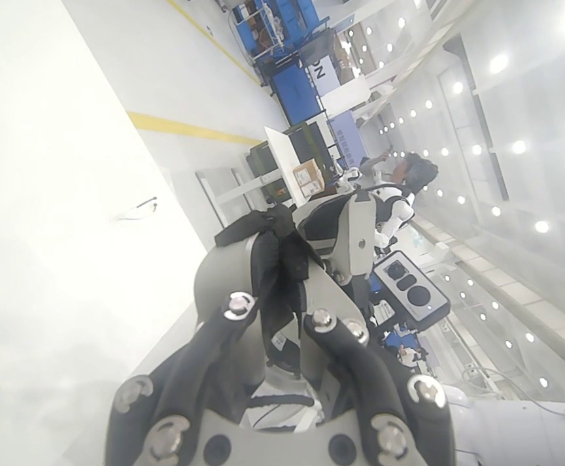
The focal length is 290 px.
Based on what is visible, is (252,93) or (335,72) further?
(335,72)

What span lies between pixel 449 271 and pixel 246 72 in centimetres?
557.4

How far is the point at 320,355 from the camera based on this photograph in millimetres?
86

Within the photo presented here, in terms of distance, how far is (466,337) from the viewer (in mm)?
5570

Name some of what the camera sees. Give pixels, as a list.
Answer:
- loose tie (137, 210)

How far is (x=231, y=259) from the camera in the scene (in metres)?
0.131

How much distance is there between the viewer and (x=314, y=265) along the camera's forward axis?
127 millimetres

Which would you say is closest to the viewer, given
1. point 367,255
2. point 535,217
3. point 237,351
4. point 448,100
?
point 237,351

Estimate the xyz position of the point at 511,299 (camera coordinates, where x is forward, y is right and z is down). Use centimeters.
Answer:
(530.0, 426.9, 123.9)

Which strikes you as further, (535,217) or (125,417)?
(535,217)

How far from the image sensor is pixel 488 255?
6.094m

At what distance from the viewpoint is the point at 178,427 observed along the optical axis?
6.1 cm

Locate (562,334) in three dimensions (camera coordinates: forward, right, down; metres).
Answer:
(4.508, 4.463, 1.635)

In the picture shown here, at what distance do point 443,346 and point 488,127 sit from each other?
4060mm

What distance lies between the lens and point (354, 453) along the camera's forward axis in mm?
58

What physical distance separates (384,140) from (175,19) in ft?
16.291

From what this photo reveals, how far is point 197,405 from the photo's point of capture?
0.219 feet

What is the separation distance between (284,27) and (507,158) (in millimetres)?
4354
